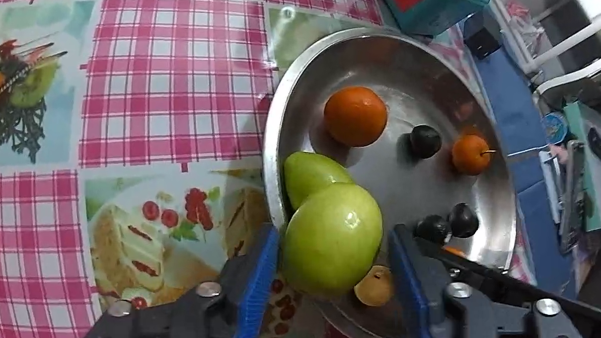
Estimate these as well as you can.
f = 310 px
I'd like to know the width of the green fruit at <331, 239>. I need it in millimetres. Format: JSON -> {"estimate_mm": 36}
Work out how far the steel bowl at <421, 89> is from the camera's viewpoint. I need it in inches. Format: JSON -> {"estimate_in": 10.4}
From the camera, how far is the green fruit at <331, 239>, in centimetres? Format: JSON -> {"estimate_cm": 11.0}
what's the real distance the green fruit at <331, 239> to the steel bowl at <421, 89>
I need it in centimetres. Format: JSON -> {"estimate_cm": 19.6}
